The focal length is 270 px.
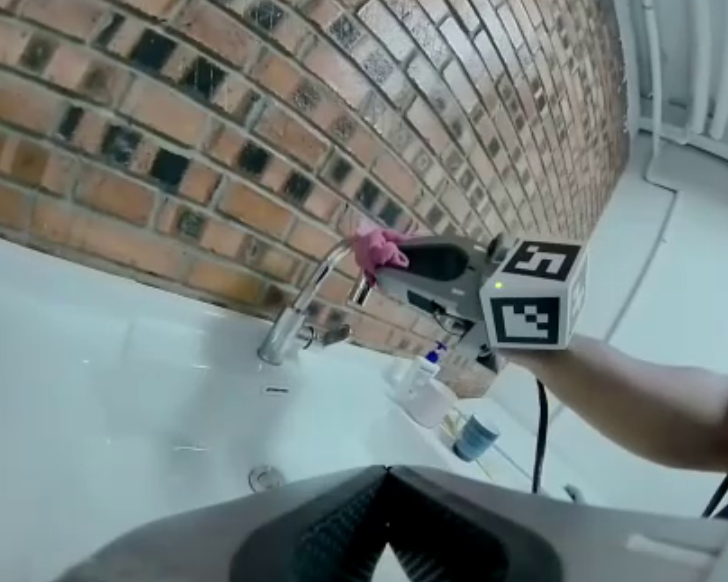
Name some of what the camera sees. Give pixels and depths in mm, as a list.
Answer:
- curved metal faucet (301,298): 432 mm

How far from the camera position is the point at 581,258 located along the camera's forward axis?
16.7cm

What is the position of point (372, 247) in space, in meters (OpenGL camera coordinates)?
(0.009, 0.047, -0.291)

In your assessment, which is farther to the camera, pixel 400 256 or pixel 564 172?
pixel 564 172

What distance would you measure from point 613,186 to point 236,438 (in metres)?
2.062

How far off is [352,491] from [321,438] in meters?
0.484

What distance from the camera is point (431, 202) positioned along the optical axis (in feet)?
1.906

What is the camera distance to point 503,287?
182mm

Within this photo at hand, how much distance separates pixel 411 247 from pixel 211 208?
0.291m

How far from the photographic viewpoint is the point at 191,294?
399 millimetres

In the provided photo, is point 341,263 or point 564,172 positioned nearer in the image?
point 341,263

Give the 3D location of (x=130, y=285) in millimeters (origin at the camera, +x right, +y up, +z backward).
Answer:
(-340, 17, -332)

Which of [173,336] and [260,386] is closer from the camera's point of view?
[173,336]

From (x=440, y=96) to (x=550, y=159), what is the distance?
54.7 cm

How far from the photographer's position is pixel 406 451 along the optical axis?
0.522 meters

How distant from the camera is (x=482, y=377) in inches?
48.36

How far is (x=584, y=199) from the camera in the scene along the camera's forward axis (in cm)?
104.0

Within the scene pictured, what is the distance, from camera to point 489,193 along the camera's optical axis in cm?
66.9
